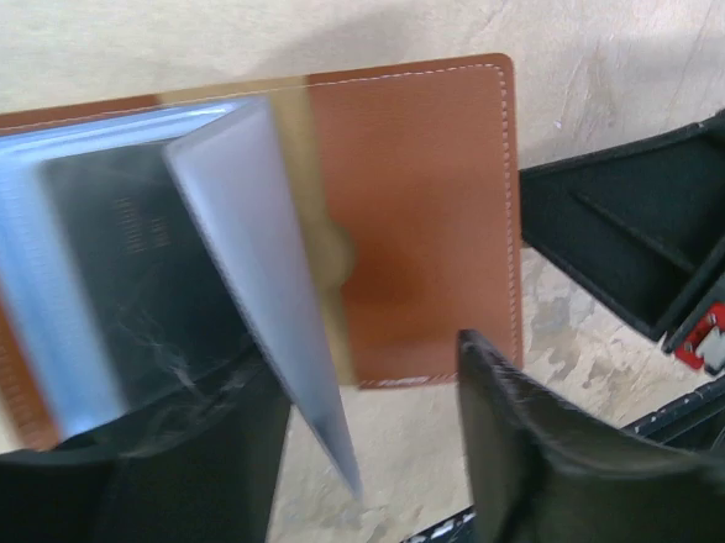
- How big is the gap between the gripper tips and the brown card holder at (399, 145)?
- approximately 5.5 centimeters
